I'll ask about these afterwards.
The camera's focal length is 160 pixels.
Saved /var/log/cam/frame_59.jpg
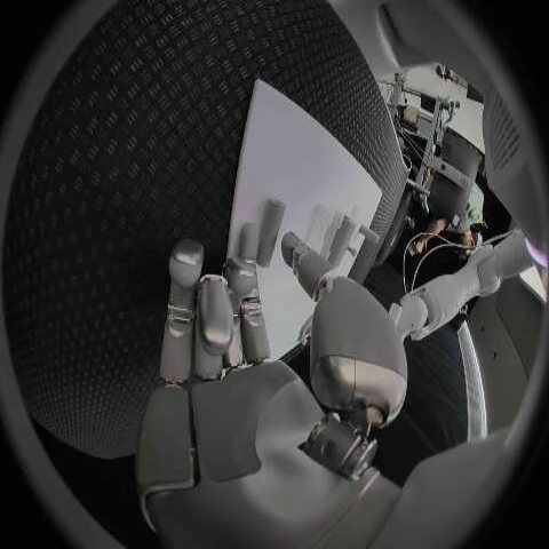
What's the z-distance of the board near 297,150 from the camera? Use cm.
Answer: 11.8
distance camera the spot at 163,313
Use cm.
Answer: 11.9
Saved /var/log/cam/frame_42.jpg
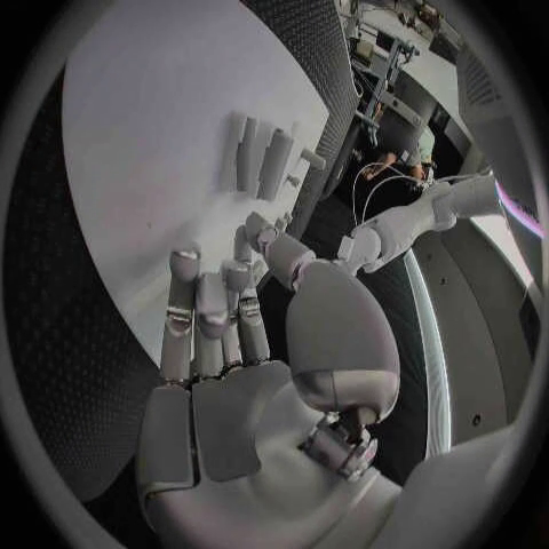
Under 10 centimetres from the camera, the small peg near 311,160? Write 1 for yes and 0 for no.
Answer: 0
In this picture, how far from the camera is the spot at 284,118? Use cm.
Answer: 14.4
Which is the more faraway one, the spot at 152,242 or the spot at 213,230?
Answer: spot at 213,230
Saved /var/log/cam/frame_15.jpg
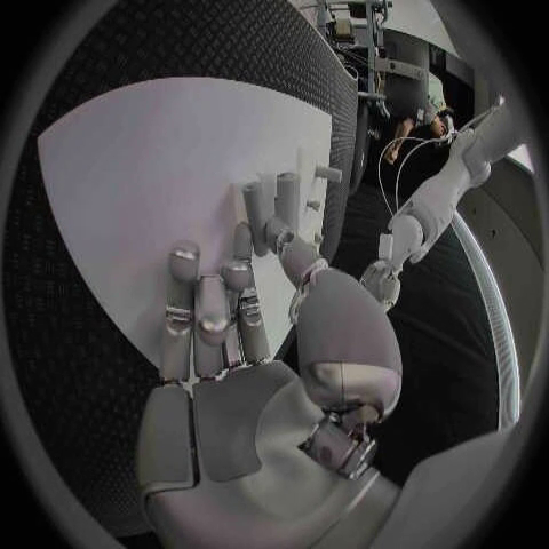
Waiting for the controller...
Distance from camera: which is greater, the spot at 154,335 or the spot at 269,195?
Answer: spot at 269,195
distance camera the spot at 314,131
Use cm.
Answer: 19.1
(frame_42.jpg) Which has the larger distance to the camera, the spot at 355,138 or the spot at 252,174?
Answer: spot at 355,138
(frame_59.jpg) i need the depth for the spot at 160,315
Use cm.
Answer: 11.6
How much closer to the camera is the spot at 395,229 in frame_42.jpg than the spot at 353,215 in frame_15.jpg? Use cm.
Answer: 129.9
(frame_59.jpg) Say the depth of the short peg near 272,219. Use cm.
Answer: 12.3
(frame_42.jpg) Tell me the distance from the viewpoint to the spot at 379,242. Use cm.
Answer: 34.4
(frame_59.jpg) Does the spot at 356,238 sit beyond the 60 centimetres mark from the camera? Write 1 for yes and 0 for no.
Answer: 0
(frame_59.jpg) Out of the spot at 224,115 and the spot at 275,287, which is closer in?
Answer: spot at 224,115
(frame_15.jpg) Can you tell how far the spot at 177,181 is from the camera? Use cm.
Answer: 7.6
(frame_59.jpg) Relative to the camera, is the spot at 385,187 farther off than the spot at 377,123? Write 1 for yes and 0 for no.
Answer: 1
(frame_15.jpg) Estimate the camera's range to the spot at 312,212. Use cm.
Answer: 26.9
